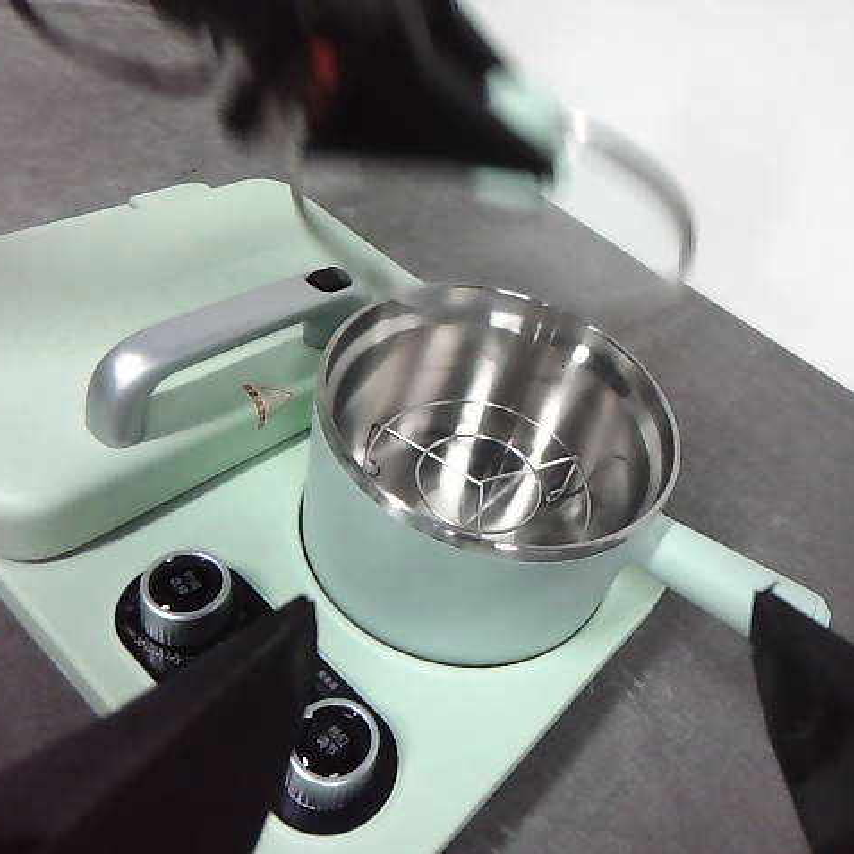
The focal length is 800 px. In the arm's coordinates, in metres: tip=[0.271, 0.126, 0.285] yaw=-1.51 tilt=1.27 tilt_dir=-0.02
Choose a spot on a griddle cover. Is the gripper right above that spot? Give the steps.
Griddle cover: pixel (72, 376)
Going straight down, the gripper lands: below the image
Offset right in the image ≈ -0.168 m
Offset up in the image ≈ 0.209 m
Image right, in the arm's axes = (cos(yaw), sin(yaw)) = (cos(-1.51), sin(-1.51)) = (0.061, -0.998)
Image up, in the arm's axes = (-sin(yaw), cos(yaw)) = (0.998, 0.061)
Move = offset right × image right + offset up × image up = -0.168 × (0.061, -0.998) + 0.209 × (0.998, 0.061) = (0.198, 0.180) m
Goal = tip + move = (0.271, 0.126) + (0.198, 0.180) = (0.469, 0.306) m
Length of the move = √(0.198² + 0.180²) = 0.268 m
Lined up (within 0.02 m)? 0.268 ≥ 0.02, so no
